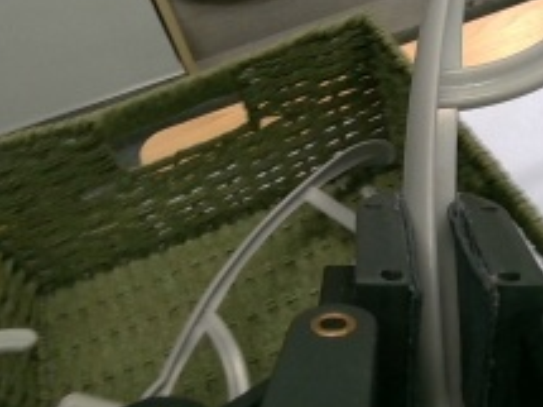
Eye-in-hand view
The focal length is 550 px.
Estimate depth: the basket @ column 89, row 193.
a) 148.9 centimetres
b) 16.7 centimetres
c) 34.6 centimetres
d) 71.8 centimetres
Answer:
c) 34.6 centimetres
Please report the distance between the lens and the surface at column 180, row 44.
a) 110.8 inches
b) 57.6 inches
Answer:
b) 57.6 inches
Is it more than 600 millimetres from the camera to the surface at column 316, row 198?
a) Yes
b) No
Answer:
b) No
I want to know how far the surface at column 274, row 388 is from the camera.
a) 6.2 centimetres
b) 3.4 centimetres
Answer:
a) 6.2 centimetres
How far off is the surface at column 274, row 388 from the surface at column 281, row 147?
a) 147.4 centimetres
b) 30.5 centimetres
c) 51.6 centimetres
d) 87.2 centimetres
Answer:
b) 30.5 centimetres
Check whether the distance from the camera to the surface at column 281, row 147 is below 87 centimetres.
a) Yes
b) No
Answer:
a) Yes
